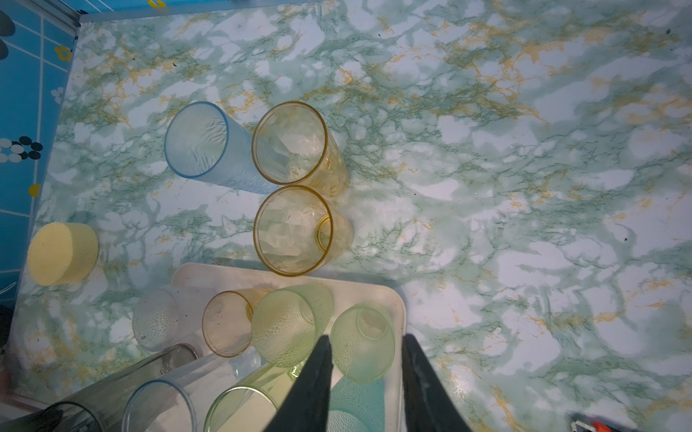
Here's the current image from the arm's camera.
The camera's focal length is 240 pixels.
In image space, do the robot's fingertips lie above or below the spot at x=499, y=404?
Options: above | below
above
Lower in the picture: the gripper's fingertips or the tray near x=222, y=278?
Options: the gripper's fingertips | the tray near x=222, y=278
the gripper's fingertips
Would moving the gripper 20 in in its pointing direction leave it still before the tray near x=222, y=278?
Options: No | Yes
No
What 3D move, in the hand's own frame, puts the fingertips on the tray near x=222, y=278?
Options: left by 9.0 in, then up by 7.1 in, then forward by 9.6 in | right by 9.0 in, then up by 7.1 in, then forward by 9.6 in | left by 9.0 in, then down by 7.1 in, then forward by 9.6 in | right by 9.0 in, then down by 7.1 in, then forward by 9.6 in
left by 9.0 in, then down by 7.1 in, then forward by 9.6 in
